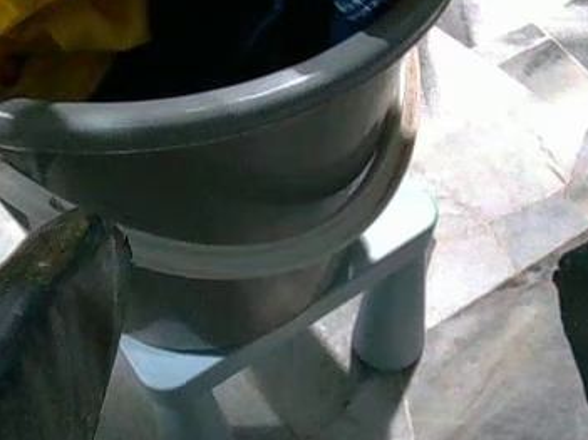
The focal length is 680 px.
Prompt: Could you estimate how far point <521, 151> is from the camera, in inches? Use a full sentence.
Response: The range from the camera to point <521, 151> is 35.5 inches.

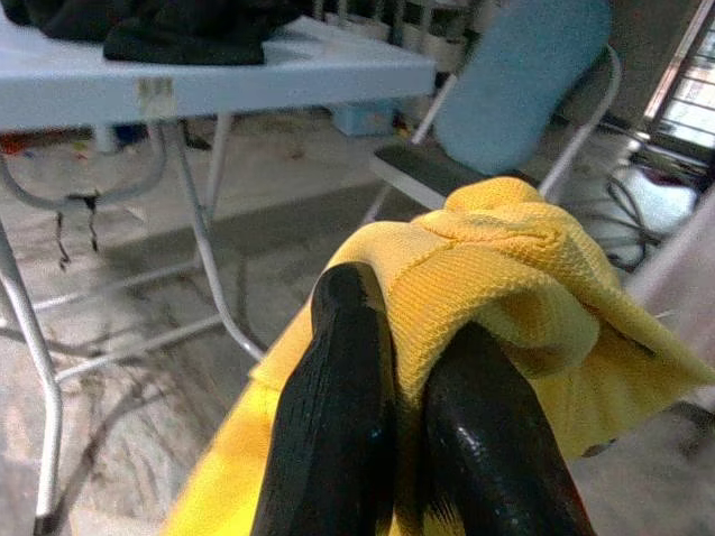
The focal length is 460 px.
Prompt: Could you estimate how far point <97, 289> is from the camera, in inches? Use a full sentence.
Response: The range from the camera to point <97, 289> is 41.0 inches.

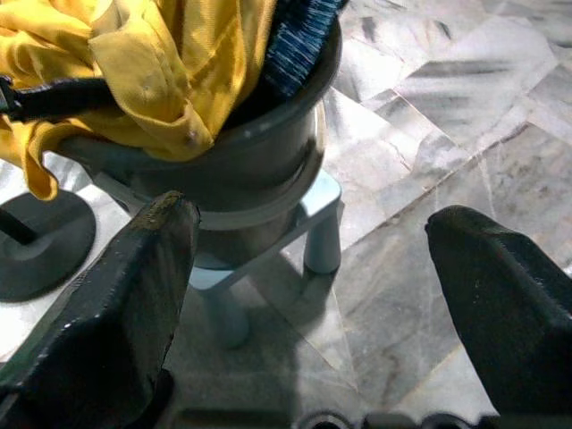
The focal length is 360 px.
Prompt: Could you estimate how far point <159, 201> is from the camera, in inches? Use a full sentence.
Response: The range from the camera to point <159, 201> is 3.6 inches.

